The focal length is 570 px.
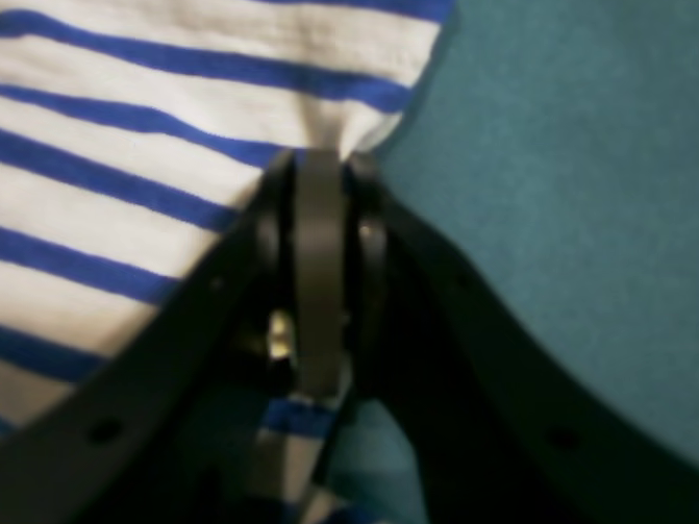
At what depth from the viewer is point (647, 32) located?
10.6 centimetres

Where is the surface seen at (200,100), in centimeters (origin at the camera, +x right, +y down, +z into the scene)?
(-3.0, -3.2, 11.2)

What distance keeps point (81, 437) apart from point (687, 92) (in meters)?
0.11

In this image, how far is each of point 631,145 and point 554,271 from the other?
0.092 feet

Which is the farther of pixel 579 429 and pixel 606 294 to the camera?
pixel 606 294

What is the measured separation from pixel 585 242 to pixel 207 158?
0.252 ft

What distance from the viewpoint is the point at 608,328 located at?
0.12 meters

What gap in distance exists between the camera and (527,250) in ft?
0.38

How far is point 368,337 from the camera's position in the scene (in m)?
0.10

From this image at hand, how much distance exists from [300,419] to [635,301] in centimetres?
6.9

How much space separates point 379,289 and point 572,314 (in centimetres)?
4.5

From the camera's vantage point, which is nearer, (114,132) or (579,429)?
(579,429)

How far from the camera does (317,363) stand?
98 mm

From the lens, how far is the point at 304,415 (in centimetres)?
10.8

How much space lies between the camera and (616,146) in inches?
4.32

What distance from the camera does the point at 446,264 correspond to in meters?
0.09

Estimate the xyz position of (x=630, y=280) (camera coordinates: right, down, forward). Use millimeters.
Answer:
(55, 3, 113)

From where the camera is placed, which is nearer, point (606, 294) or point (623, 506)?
point (623, 506)

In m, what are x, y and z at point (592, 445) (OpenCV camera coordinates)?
(0.024, 0.018, 0.058)

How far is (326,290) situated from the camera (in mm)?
94

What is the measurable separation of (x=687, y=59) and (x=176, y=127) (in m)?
0.10
